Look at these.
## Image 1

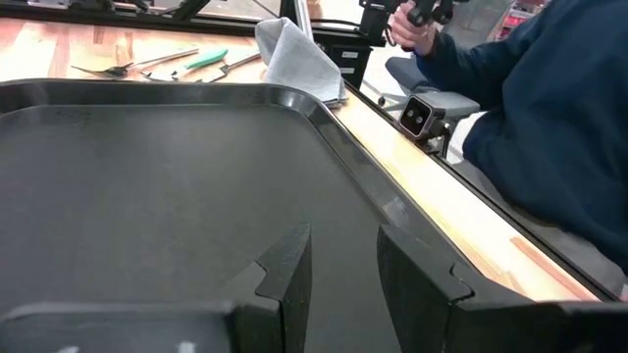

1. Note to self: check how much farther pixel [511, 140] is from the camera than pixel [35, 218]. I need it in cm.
Roughly 24.4 centimeters farther from the camera.
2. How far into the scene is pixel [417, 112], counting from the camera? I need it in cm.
It's about 42.8 centimeters away.
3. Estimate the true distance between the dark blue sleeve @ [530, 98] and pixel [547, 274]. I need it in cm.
About 28.8 centimeters apart.
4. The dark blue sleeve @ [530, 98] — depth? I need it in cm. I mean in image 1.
About 45.4 centimeters.
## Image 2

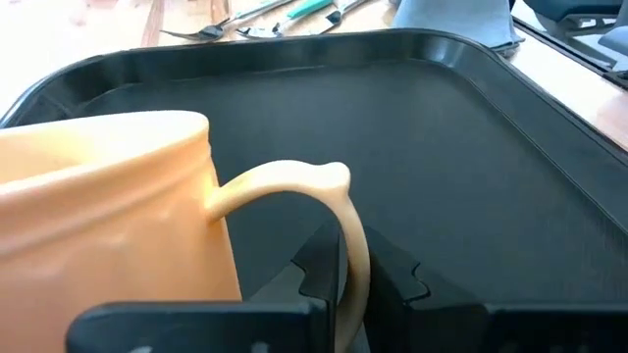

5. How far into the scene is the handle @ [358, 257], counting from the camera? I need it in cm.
7.9 centimeters.
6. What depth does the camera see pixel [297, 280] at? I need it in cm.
Approximately 6.5 centimeters.
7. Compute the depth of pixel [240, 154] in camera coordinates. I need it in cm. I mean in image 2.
About 21.8 centimeters.
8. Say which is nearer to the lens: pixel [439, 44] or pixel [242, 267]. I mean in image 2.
The closer one is pixel [242, 267].
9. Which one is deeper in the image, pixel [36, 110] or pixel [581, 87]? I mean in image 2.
It would be pixel [581, 87].
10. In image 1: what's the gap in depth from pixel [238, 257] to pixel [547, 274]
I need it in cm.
Roughly 4.2 centimeters farther from the camera.
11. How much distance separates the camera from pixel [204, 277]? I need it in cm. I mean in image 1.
Around 21.5 centimeters.
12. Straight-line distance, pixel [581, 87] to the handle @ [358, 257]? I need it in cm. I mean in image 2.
Just about 32.3 centimeters.
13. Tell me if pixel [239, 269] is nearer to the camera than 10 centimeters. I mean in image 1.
no
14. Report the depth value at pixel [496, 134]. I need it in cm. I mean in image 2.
23.8 centimeters from the camera.
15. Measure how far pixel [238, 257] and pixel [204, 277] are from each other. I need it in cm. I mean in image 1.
Roughly 2.8 centimeters.
